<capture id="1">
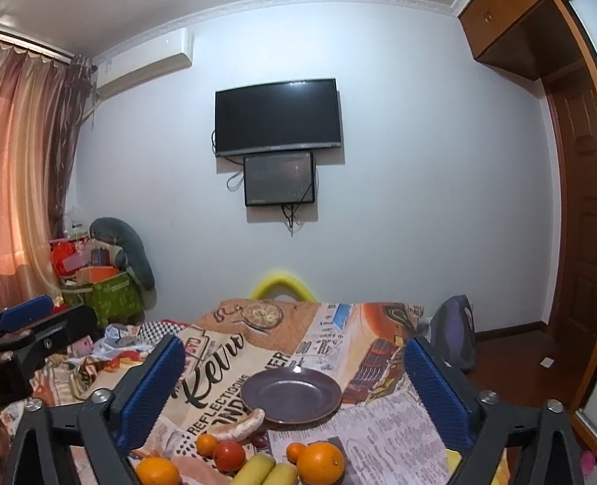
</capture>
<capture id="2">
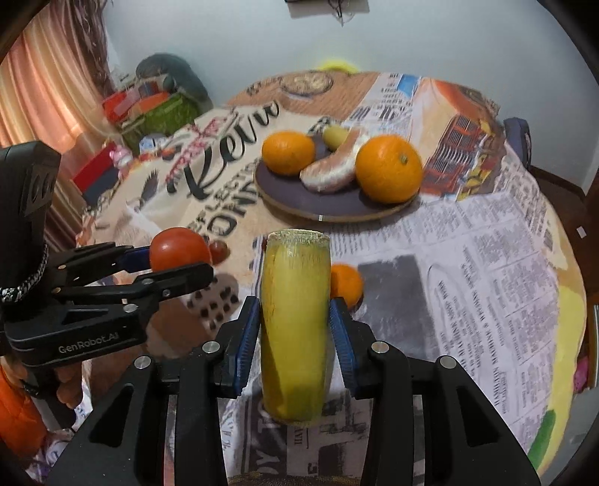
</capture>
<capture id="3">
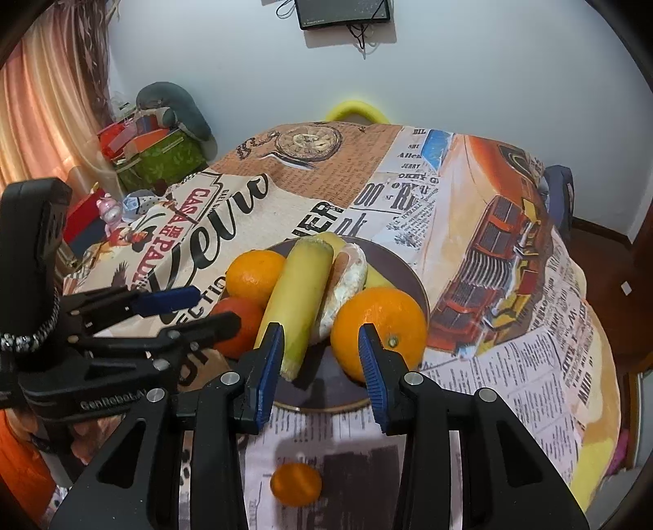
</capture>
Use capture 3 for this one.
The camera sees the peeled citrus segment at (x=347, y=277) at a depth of 0.7 ft.
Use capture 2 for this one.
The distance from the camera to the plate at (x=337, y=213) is 0.7 ft.
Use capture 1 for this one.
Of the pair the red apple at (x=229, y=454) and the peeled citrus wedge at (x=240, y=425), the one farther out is the peeled citrus wedge.
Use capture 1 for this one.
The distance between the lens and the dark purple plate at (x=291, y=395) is 1.6 ft.
